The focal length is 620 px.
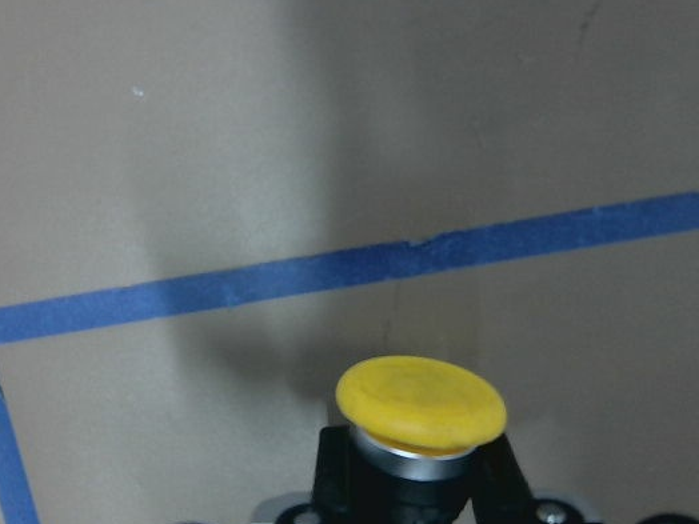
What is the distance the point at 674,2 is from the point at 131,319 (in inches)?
6.26

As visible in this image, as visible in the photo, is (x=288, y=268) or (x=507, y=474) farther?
(x=288, y=268)

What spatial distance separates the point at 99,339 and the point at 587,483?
5.46 inches

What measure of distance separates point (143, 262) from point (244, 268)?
0.026 meters

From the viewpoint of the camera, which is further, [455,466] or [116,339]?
[116,339]

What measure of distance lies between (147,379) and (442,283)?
83mm

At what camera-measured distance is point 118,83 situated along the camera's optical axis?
0.506ft

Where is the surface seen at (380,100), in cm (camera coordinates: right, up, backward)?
(0.8, 4.0, -15.3)

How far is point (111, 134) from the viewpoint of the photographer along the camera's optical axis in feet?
0.514

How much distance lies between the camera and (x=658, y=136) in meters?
0.153

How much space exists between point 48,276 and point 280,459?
79mm

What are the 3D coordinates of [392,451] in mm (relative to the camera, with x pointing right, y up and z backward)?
(9, -41, -135)

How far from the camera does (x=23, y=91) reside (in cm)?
15.5

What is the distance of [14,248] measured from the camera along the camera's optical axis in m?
0.163

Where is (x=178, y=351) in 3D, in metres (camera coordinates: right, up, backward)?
(-0.046, -0.024, -0.167)

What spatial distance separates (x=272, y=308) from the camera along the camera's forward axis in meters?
0.164

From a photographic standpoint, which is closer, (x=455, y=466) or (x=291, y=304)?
(x=455, y=466)

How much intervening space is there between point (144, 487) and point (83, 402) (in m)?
0.029

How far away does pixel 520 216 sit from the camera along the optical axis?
0.158 meters

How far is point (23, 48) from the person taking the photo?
0.153 meters

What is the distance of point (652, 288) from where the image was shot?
16.0 cm
